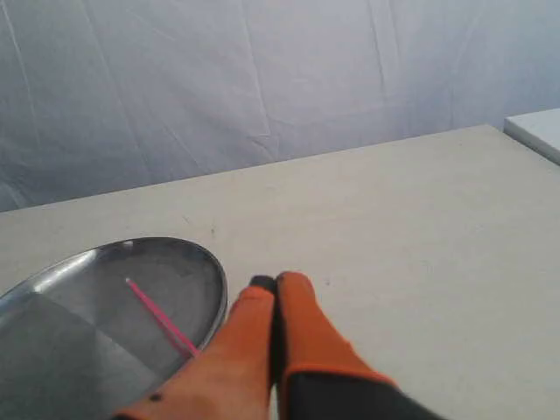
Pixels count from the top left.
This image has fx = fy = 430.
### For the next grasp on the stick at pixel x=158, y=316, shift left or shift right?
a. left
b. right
a

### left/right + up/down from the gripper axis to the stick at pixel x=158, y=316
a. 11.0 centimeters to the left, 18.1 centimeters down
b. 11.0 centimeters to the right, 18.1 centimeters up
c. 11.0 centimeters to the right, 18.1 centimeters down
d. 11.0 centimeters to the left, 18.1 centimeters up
a

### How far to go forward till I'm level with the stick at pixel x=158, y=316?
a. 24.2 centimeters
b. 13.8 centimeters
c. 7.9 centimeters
a

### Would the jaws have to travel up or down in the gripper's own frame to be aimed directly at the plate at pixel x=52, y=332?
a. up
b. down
b

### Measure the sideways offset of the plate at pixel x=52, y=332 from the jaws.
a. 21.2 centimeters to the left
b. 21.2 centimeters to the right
a

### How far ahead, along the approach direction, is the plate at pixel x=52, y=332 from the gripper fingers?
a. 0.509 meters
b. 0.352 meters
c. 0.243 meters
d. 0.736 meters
c

